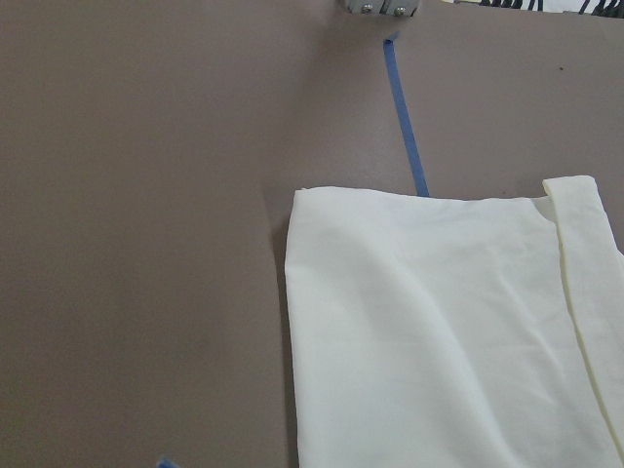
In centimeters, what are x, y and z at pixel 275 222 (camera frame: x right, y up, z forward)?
(-2.7, 1.0, 32.5)

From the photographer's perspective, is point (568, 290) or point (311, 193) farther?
point (568, 290)

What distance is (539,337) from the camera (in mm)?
321

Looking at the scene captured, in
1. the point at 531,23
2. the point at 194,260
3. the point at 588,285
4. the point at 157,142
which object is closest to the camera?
the point at 194,260

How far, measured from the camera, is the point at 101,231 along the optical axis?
0.295 metres

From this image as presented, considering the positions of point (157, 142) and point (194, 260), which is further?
point (157, 142)

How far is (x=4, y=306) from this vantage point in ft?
0.872

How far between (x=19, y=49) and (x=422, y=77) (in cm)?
32.4

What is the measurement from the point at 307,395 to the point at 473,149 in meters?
0.248

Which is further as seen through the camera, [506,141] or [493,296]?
[506,141]

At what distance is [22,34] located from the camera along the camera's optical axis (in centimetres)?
33.8

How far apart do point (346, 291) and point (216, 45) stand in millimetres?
229

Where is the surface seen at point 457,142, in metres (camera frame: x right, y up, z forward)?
(0.124, 0.080, 0.387)

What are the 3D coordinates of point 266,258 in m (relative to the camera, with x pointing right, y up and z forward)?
(-0.032, -0.015, 0.313)

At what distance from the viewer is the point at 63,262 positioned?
282 mm

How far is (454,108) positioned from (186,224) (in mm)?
254

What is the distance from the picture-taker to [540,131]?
41.3 cm

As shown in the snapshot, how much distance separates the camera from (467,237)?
1.158ft

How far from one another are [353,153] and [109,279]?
0.200m

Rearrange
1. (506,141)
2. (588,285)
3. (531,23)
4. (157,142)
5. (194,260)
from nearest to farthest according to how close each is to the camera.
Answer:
(194,260) < (157,142) < (588,285) < (506,141) < (531,23)

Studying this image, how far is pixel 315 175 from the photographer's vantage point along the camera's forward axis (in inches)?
13.65

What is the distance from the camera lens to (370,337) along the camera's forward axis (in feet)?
0.985

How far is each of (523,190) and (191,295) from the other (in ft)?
0.928
